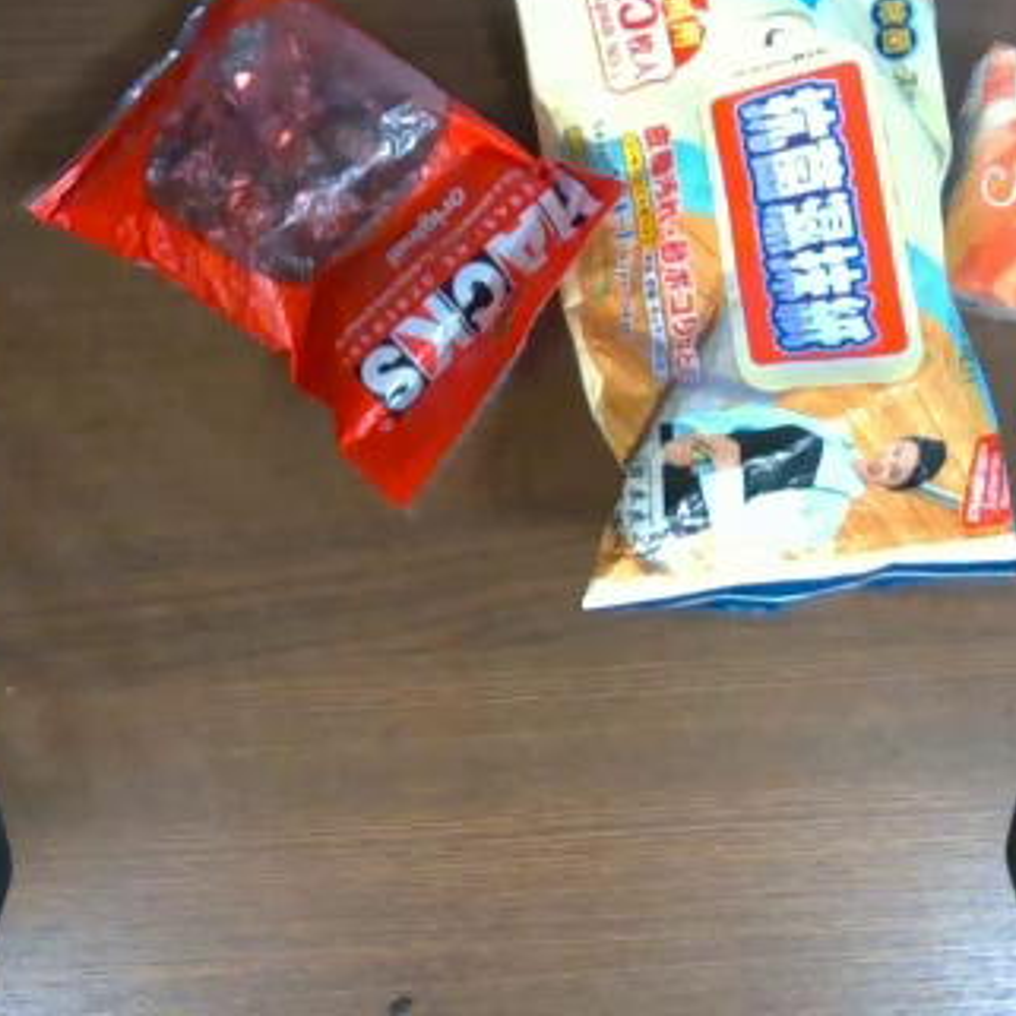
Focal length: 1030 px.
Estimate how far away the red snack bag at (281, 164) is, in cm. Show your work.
True size ≈ 13.8 cm
Edges: (156, 64), (514, 350)
Size in pixels = sqrt((514 - 156)^2 + (350 - 64)^2) = 458 px
Depth = focal length * true size / size in pixels = 1030 * 13.8 / 458 = 31.0 cm
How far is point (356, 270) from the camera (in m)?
0.31
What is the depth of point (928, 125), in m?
0.29
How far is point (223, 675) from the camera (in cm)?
33.6
